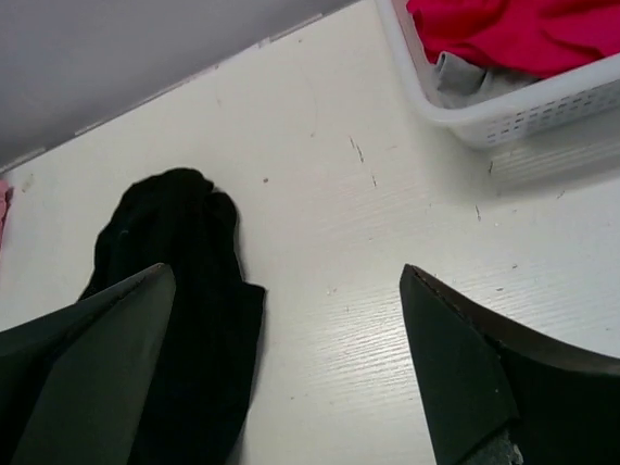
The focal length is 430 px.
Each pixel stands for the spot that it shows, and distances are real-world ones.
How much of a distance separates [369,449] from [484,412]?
27.9cm

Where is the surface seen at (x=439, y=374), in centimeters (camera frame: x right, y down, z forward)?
(3.3, 3.7, 11.0)

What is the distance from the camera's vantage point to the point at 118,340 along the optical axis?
0.349 feet

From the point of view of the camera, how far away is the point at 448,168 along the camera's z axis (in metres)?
0.39

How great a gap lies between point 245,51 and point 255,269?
1.100 ft

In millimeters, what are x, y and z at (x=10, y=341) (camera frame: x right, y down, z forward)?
(-56, 21, 79)

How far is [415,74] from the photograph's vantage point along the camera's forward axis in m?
0.32

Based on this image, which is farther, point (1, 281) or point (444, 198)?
point (1, 281)

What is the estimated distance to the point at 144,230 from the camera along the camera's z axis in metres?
0.44

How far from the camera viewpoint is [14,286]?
1.989 ft

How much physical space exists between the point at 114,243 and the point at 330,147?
25.3 cm

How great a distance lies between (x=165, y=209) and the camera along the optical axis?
0.45 m

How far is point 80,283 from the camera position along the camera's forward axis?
1.796 feet

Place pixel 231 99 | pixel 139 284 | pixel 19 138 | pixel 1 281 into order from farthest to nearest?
1. pixel 19 138
2. pixel 1 281
3. pixel 231 99
4. pixel 139 284

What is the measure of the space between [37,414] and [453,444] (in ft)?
0.29

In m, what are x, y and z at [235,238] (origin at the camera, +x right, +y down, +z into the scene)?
(-0.082, 0.006, 0.468)

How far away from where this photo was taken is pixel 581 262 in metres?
0.32

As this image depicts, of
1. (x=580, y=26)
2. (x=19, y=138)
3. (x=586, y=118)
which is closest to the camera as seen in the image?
(x=580, y=26)

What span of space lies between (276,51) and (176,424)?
45.8 centimetres

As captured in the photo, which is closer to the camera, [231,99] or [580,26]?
[580,26]

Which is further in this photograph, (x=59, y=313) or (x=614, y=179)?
(x=614, y=179)

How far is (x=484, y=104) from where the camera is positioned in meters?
0.29

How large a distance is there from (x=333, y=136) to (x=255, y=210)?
11.8cm
